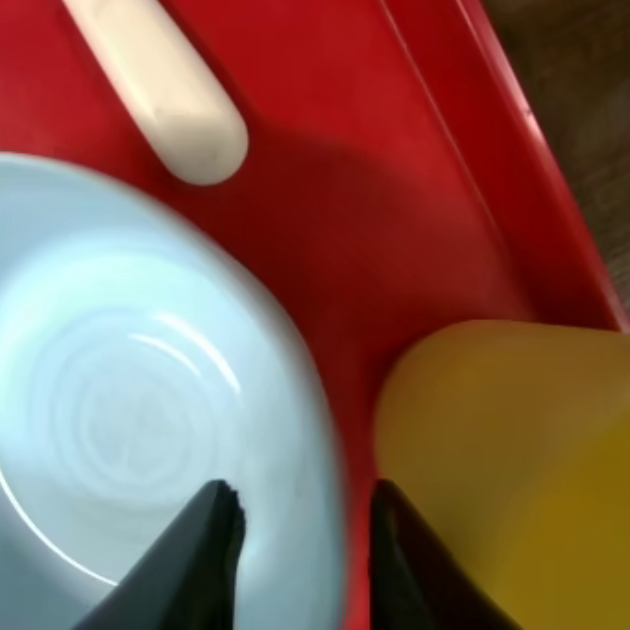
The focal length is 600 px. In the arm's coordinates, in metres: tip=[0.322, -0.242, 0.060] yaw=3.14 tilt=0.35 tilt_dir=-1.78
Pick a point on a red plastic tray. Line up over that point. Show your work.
Red plastic tray: pixel (392, 211)
Where the gripper would land: (287, 423)
Offset right in the image: about 0.028 m
Offset up in the image: about 0.050 m
Image right, in the arm's axes = (cos(yaw), sin(yaw)) = (cos(3.14), sin(3.14)) = (-1.000, 0.002)
Image up, in the arm's axes = (-sin(yaw), cos(yaw)) = (-0.002, -1.000)
Move = offset right * image right + offset up * image up = 0.028 * (-1.000, 0.002) + 0.050 * (-0.002, -1.000) = (-0.028, -0.050) m
New position = tip + move = (0.322, -0.242) + (-0.028, -0.050) = (0.294, -0.292) m
Length of the move = sqrt((-0.028)^2 + (-0.050)^2) = 0.057 m
Lined up already (within 0.02 m)? 0.057 >= 0.02, so no
